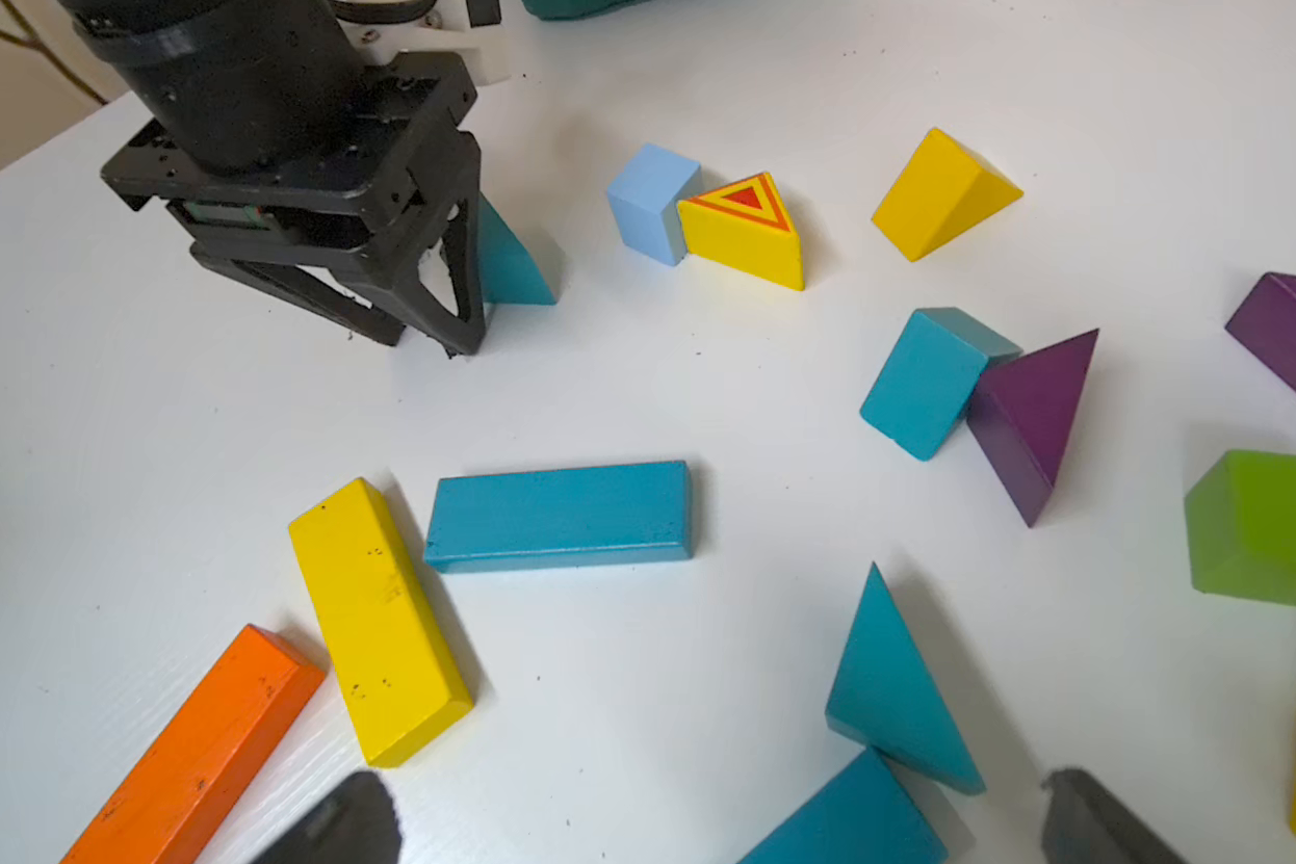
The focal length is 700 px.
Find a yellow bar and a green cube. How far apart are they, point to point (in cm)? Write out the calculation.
Yellow bar: pixel (378, 622), depth ≈ 22.9 cm
Green cube: pixel (1274, 524), depth ≈ 18.6 cm
Offset across the image ≈ 26.1 cm
Depth offset = 22.9 − 18.6 = 4.3 cm
Total distance = √(offset across the image² + depth offset²) = √(26.1² + 4.3²) = 26.5 cm
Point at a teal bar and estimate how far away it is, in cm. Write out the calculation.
Pixel: (559, 514)
Opposite edges: (429, 527), (691, 510)
Size in pixels = √((691 − 429)² + (527 − 510)²) = 263 px
Actual size ≈ 9.2 cm
Distance = focal length × actual size ÷ size in pixels = 700 × 9.2 ÷ 263 = 24.5 cm
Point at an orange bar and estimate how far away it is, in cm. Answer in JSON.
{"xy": [175, 799], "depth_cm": 21.4}
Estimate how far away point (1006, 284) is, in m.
0.270
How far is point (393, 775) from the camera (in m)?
0.216
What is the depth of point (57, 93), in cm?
48.5
